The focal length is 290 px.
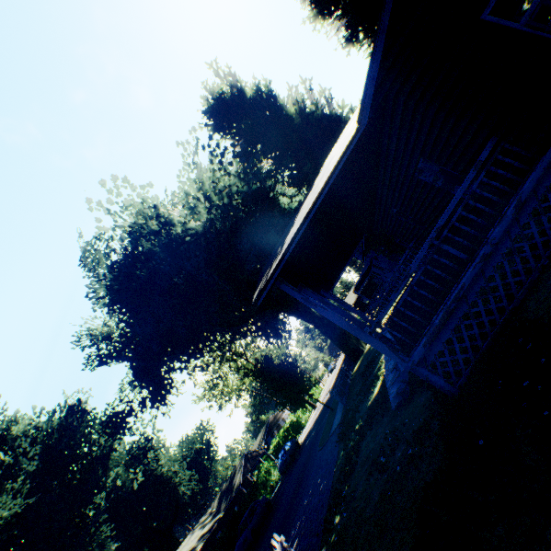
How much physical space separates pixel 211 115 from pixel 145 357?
24110 millimetres

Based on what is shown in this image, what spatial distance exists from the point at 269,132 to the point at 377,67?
1592cm

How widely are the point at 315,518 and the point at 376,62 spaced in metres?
13.5

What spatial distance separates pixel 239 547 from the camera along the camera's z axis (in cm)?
1990

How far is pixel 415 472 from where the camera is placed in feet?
18.1

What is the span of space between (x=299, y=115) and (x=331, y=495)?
19.5 m

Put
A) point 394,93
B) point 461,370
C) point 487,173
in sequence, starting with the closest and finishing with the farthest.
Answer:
point 461,370 < point 394,93 < point 487,173

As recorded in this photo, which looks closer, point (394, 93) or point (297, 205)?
point (394, 93)

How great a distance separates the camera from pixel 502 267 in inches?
297

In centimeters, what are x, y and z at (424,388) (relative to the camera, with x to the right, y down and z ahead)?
(396, 301, 767)

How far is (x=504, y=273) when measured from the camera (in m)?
7.19

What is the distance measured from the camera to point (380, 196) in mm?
12766

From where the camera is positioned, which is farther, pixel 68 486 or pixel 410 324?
pixel 68 486

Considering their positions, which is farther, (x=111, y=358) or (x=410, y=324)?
(x=111, y=358)

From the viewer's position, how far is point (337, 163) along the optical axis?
246 inches

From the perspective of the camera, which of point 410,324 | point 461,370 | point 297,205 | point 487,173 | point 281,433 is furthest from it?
point 281,433

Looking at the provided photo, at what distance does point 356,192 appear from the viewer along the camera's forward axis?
940 centimetres

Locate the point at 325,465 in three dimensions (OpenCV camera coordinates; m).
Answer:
(2.34, 8.97, 13.63)

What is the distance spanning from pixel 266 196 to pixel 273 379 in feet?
48.9

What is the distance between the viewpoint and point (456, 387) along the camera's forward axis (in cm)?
580

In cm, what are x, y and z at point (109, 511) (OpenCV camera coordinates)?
(-2318, 3294, 4089)

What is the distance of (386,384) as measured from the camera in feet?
36.5

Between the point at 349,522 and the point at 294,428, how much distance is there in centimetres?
4577
